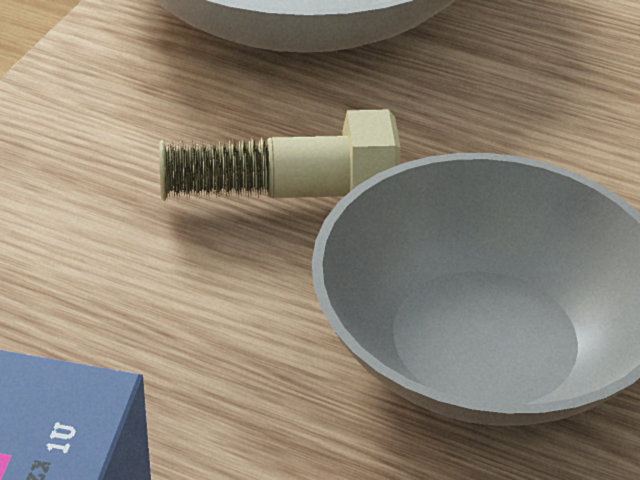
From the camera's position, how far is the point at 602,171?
1.586ft

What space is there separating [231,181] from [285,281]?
36 millimetres

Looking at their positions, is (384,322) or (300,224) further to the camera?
(300,224)

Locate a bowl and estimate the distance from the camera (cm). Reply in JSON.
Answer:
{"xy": [485, 286], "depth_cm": 43.5}

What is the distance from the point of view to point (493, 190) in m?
0.44

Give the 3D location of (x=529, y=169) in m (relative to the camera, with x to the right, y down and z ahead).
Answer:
(0.064, -0.022, 0.437)

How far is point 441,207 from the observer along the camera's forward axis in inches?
17.32

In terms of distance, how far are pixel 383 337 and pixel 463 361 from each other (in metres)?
0.02

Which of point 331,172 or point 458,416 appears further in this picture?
point 331,172

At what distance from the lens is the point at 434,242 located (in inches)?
17.30

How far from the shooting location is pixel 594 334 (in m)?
0.42

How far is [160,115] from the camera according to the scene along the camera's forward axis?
1.632 ft

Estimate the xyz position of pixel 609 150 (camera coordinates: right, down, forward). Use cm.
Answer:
(10.0, -3.1, 49.2)

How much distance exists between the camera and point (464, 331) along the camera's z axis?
0.42 metres

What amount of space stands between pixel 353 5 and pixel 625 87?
0.11 meters

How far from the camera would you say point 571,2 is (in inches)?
21.96

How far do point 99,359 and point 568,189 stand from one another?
0.491 feet
